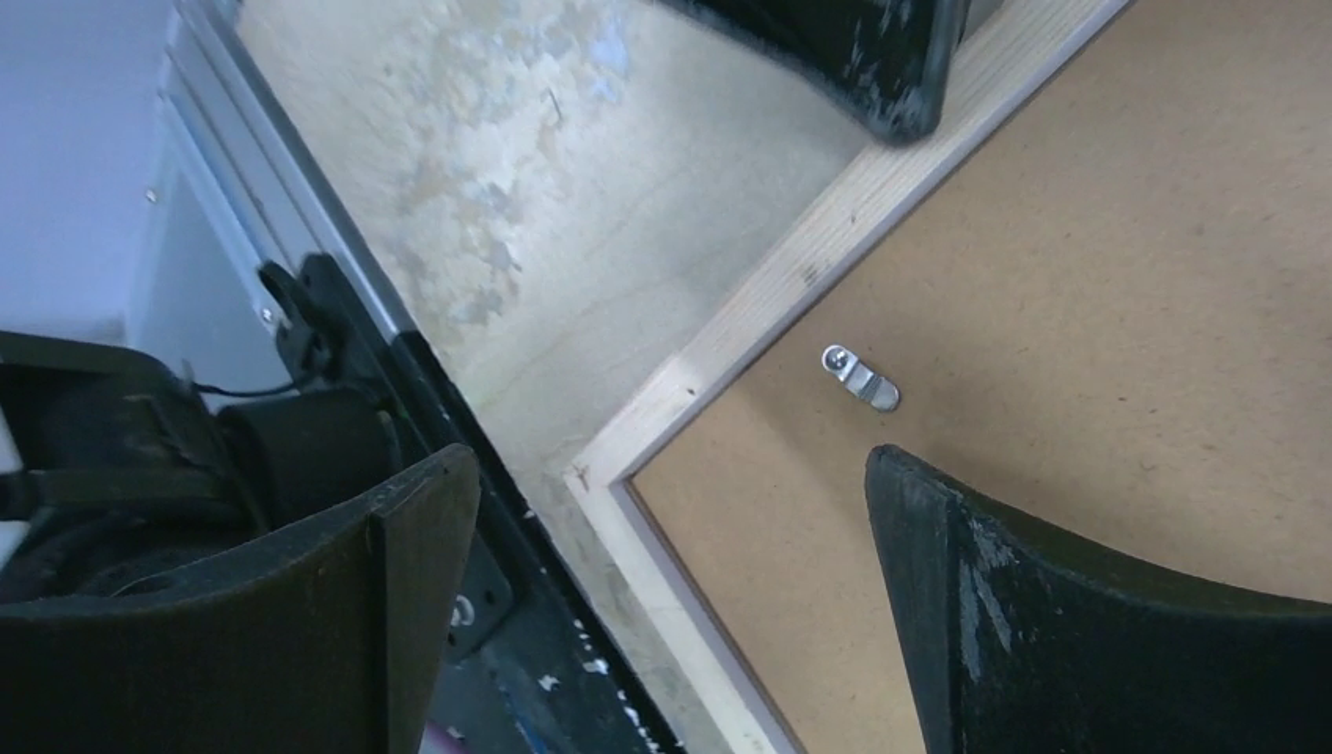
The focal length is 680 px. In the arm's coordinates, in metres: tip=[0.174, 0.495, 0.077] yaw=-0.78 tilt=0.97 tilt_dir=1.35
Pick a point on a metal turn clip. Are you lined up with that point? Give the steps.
Metal turn clip: pixel (861, 377)
Spot straight below the gripper: (782, 426)
Gap right in the image ≈ 0.023 m
Gap up in the image ≈ 0.016 m
Image right, in the arm's axes = (cos(yaw), sin(yaw)) = (cos(-0.78), sin(-0.78)) = (0.711, -0.703)
Image up, in the arm's axes = (-sin(yaw), cos(yaw)) = (0.703, 0.711)
Move = gap right · image right + gap up · image up = 0.023 · (0.711, -0.703) + 0.016 · (0.703, 0.711) = (0.028, -0.005) m
Goal = tip + move = (0.174, 0.495) + (0.028, -0.005) = (0.202, 0.490) m
Length of the move = √(0.028² + (-0.005)²) = 0.028 m
Lined up (within 0.02 m)? 0.028 ≥ 0.02, so no
